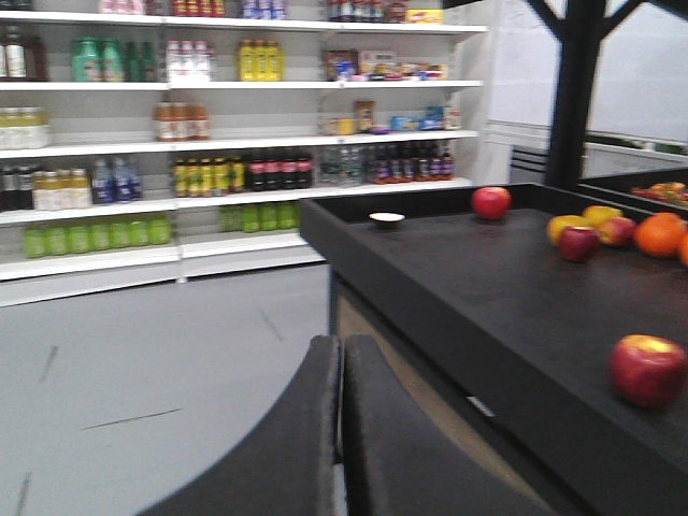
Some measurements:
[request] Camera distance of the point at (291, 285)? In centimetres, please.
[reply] roughly 285.8 cm
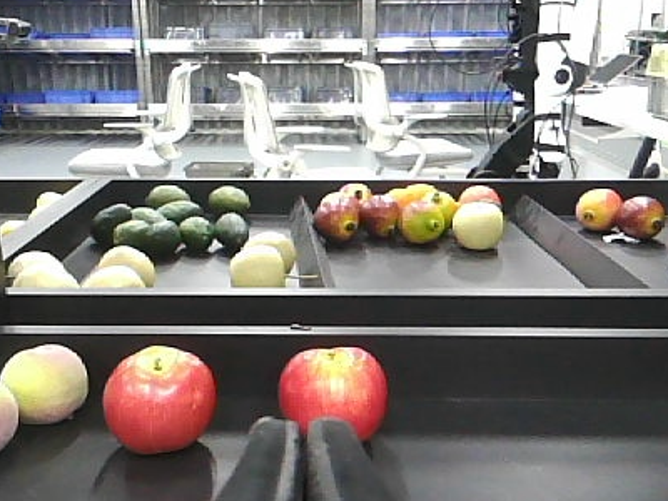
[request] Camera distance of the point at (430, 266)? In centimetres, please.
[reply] roughly 131.9 cm
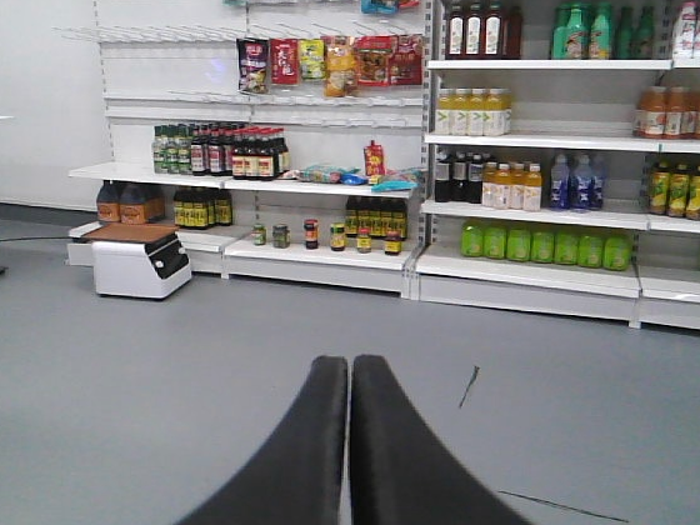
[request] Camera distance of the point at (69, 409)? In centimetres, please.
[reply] roughly 190.3 cm
